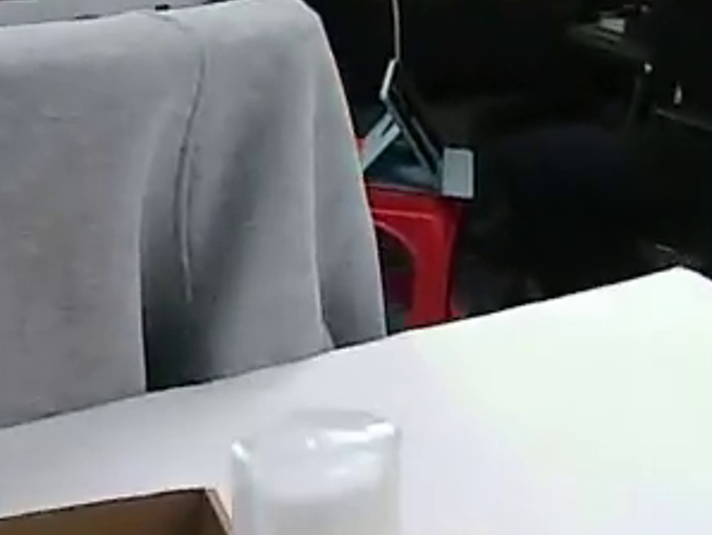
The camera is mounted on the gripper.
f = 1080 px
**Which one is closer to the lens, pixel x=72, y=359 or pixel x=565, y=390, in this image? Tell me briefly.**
It looks like pixel x=72, y=359 is nearer.

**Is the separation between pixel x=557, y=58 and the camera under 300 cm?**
Yes

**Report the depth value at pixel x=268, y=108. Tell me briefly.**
I'd say 51.9 cm.

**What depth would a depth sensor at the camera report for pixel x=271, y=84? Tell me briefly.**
The depth is 51.9 cm.

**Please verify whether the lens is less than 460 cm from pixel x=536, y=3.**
Yes

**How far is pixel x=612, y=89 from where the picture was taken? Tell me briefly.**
That's 220.9 cm.

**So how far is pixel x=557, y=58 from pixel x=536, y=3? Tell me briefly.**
Straight line: 11.9 cm.

